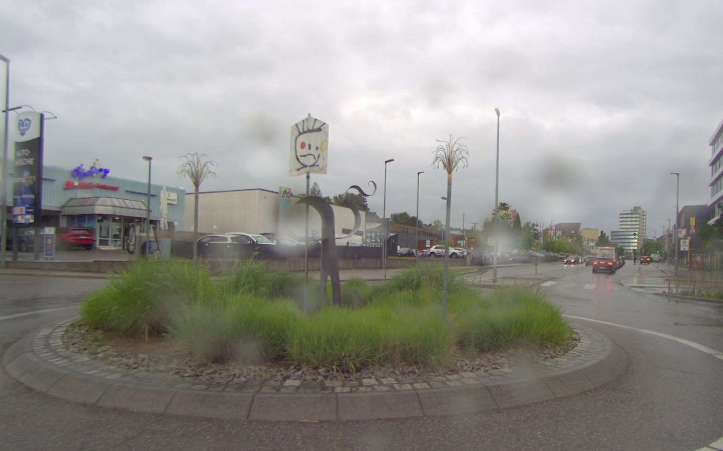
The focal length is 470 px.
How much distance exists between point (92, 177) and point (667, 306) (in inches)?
1574

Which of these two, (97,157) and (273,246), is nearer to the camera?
(273,246)

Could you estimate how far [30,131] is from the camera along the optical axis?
826 inches

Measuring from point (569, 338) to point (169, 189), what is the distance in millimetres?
43897

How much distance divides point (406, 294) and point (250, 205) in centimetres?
4302

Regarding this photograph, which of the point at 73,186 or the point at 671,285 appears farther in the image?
the point at 73,186

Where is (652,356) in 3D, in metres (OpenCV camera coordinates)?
(4.19, 1.81, 6.72)

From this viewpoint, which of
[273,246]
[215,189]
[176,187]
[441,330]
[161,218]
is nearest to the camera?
[441,330]

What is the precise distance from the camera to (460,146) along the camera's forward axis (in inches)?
287

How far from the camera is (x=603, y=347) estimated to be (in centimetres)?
643

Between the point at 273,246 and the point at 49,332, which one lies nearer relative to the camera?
the point at 49,332

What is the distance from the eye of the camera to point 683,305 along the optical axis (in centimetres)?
1881

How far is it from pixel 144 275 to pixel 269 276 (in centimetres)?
342

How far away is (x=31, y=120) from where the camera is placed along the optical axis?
21027mm

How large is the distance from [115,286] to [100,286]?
25 centimetres

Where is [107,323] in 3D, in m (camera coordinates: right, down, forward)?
(-3.90, 1.44, 7.21)

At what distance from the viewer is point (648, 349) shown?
7132 millimetres

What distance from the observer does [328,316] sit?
18.8 ft

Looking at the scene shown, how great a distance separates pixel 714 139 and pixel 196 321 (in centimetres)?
2065

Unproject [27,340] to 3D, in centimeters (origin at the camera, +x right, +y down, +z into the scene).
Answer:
(-459, 152, 644)

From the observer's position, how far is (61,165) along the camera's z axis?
120ft

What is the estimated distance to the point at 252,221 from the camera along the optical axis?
1953 inches

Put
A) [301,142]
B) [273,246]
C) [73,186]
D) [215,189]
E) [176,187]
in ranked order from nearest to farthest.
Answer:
[301,142] < [273,246] < [73,186] < [176,187] < [215,189]
